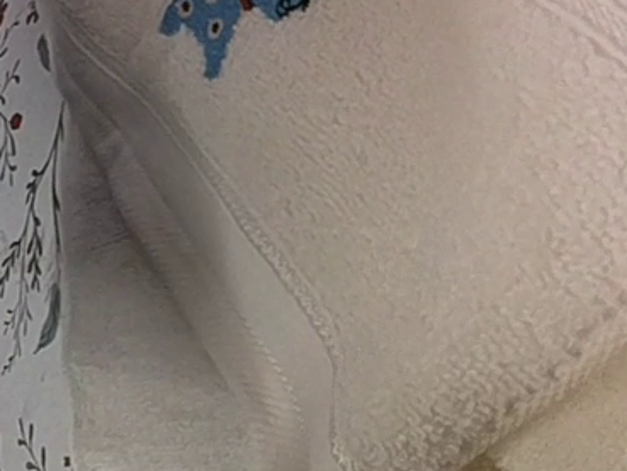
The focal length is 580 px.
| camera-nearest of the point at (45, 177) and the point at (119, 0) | The point at (119, 0) |
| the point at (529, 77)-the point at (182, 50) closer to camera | The point at (529, 77) |
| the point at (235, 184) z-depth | 0.123 metres |
